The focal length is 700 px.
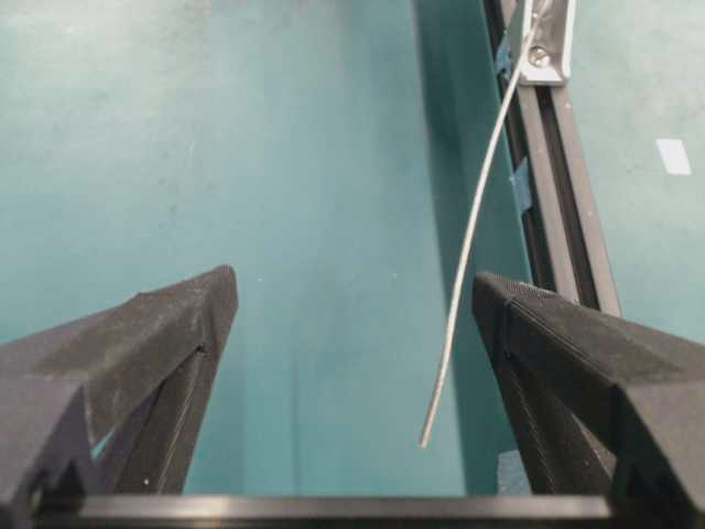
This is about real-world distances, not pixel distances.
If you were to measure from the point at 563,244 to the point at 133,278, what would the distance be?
148 millimetres

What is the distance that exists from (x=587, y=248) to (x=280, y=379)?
0.11m

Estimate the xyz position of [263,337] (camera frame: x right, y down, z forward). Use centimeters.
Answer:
(-2.7, 2.7, 24.3)

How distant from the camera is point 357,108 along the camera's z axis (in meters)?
0.30

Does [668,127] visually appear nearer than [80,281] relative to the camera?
No

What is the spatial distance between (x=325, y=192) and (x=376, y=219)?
23 millimetres

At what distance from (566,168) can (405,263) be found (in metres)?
0.07

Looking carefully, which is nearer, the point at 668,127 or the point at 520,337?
the point at 520,337

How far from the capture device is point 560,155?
24.9 cm

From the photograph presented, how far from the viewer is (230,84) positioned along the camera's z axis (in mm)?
296

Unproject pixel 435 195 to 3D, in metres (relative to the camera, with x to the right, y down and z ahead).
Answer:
(0.038, -0.025, 0.277)

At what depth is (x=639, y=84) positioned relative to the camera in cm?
31.6

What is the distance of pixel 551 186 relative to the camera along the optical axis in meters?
0.24

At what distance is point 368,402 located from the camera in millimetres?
235

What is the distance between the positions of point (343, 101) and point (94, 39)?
0.365ft

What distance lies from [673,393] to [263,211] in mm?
195

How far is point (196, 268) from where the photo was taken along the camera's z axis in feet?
0.83

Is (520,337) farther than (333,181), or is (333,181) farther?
(333,181)

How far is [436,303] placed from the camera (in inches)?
10.03

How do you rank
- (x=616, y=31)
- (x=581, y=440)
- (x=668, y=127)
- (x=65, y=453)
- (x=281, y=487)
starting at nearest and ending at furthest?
(x=65, y=453)
(x=581, y=440)
(x=281, y=487)
(x=668, y=127)
(x=616, y=31)

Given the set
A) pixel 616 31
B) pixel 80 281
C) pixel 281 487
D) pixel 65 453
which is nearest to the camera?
pixel 65 453

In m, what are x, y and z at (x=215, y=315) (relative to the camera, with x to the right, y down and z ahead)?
(-0.028, 0.013, 0.156)

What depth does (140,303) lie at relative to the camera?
14.0cm
